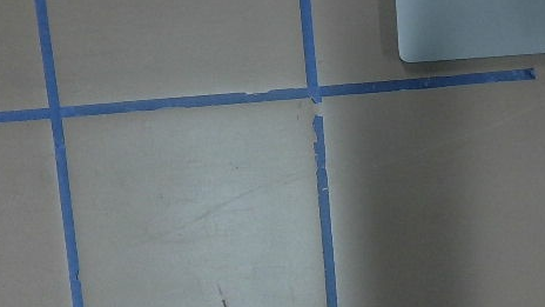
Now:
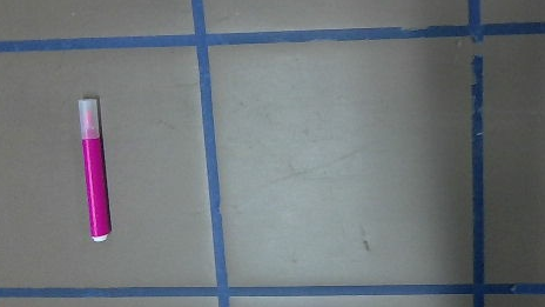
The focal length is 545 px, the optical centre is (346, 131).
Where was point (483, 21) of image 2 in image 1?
[320, 84]
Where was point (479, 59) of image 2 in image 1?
[319, 118]
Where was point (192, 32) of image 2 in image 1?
[46, 106]
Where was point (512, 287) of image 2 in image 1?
out of view
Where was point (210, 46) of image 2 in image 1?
[64, 118]
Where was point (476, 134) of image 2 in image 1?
[322, 189]
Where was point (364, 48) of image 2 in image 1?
[211, 114]
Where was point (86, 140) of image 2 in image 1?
out of view
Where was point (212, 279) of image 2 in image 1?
out of view
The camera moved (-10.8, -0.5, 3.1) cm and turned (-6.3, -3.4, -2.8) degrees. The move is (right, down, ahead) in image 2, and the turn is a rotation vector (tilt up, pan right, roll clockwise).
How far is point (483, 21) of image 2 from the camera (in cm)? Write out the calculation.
Same point in image 1: (320, 84)
Lens distortion: small
Corrected for the turn = (320, 84) rotated by (6.3, 3.4, 2.8) degrees = (356, 22)
Disparity in x = 356 − 483 = -127 px
Pixels from centre = 356 − 346 = 10 px
Depth = (focal length × move right − pixels from centre × move ahead) ÷ disparity = (545 × (-10.8) − 10 × 3.1) ÷ (-127) = (-5886 − 31) ÷ (-127) = -5917 ÷ (-127) = 46.6 cm
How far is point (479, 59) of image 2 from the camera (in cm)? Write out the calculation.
Same point in image 1: (319, 118)
Lens distortion: small
Corrected for the turn = (319, 118) rotated by (6.3, 3.4, 2.8) degrees = (353, 57)
Disparity in x = 353 − 479 = -126 px
Pixels from centre = 353 − 346 = 7 px
Depth = (focal length × move right − pixels from centre × move ahead) ÷ disparity = (545 × (-10.8) − 7 × 3.1) ÷ (-126) = (-5886 − 21.7) ÷ (-126) = -5907.7 ÷ (-126) = 46.9 cm
